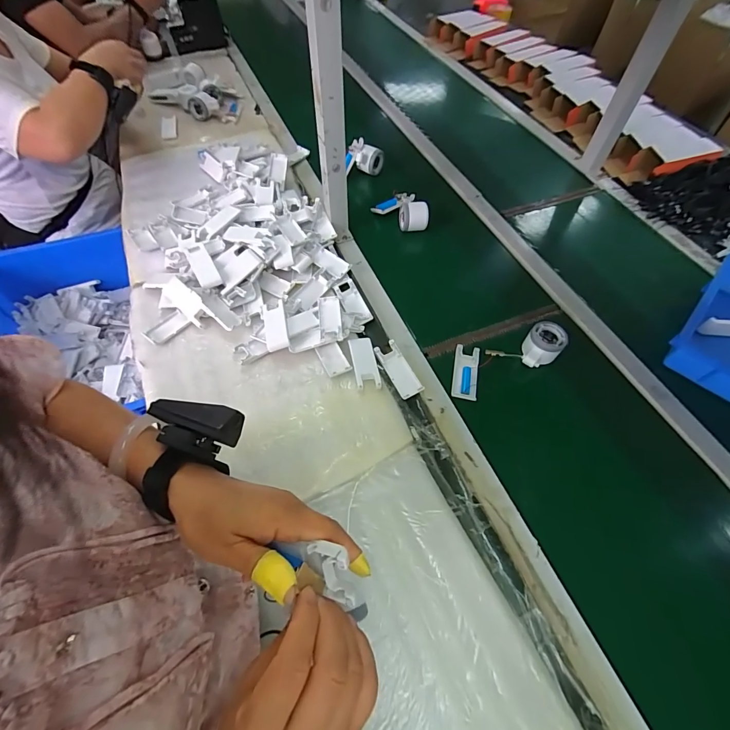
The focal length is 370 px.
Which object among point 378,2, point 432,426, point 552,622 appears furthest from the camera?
point 378,2

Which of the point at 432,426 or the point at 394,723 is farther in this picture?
the point at 432,426

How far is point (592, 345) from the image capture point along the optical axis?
2.175ft

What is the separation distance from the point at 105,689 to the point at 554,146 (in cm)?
132.7

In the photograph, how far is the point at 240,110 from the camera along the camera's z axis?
106.7 centimetres

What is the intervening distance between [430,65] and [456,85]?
0.899 ft

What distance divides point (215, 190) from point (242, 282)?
1.050 ft

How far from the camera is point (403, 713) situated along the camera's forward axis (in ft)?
1.29

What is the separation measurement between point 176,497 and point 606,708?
49.9 centimetres

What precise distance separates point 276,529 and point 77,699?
12.7cm

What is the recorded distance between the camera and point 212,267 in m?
0.67

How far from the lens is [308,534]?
257mm

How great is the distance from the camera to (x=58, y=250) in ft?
2.90

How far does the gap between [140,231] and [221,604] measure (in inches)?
28.46

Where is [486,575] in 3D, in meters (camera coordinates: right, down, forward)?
(0.152, 0.264, 0.463)

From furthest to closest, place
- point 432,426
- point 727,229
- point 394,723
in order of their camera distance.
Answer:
point 727,229 → point 432,426 → point 394,723

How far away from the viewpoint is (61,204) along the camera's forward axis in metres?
0.91

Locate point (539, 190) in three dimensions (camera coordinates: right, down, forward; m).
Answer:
(0.460, -0.460, 0.977)

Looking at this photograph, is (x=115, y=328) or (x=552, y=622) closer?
(x=552, y=622)

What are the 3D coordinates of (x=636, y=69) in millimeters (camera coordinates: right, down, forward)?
(578, -628, 787)

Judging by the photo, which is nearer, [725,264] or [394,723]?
[394,723]

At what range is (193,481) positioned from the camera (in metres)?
0.28

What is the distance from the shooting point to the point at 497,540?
0.48m
